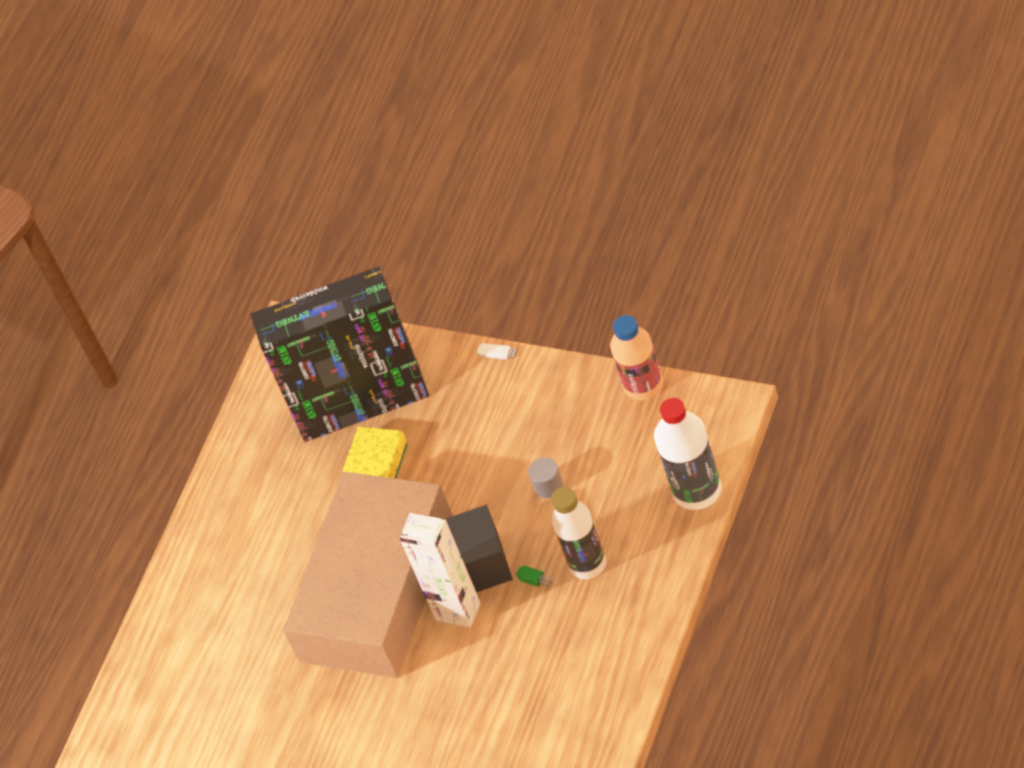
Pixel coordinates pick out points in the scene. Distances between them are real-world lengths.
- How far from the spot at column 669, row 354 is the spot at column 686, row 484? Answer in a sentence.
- The distance is about 129 cm.
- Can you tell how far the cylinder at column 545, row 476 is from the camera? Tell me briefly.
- About 418 cm from the camera.
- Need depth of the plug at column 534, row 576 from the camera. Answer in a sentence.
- That's 413 cm.
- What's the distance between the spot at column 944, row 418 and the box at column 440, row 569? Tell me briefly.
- Estimated: 141 cm.
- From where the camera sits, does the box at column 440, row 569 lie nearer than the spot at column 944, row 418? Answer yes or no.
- Yes
